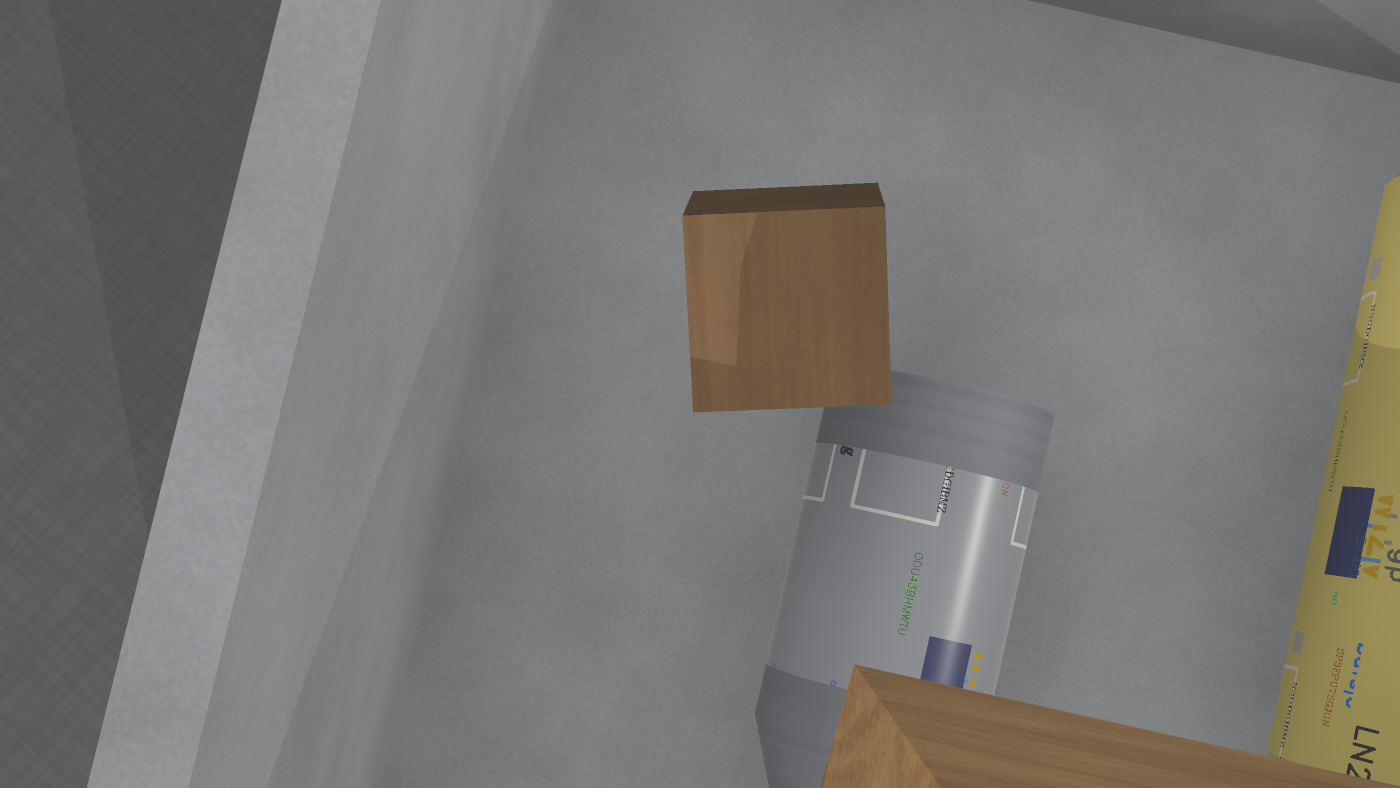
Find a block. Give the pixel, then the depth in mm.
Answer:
(787,297), 329 mm

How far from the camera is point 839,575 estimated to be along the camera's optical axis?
1.172 ft

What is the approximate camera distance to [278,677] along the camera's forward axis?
26.6 cm

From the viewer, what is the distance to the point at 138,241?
0.40 m

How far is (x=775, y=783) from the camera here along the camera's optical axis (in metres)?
0.36

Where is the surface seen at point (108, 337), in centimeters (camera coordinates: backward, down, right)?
(-40.2, -1.2, -12.1)

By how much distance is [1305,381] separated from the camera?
39.8cm

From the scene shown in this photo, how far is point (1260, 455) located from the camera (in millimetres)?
397

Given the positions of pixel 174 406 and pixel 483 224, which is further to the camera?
pixel 174 406

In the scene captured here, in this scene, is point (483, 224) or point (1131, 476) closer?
point (483, 224)

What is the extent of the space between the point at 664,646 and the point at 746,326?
9.1 cm

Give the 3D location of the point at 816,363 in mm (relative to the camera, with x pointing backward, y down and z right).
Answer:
(-331, -5, 20)

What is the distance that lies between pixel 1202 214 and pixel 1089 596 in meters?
0.08

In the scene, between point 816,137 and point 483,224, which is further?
point 816,137

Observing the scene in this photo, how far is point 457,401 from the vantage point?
14.89 inches

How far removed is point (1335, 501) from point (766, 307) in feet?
0.36

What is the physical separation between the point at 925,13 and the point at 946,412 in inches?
3.72

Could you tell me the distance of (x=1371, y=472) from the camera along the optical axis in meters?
0.34
